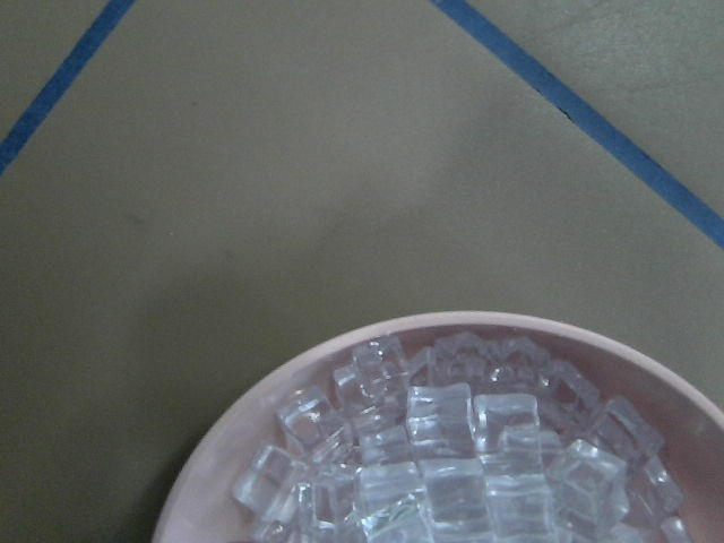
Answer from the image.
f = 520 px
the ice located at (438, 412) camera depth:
0.20 m
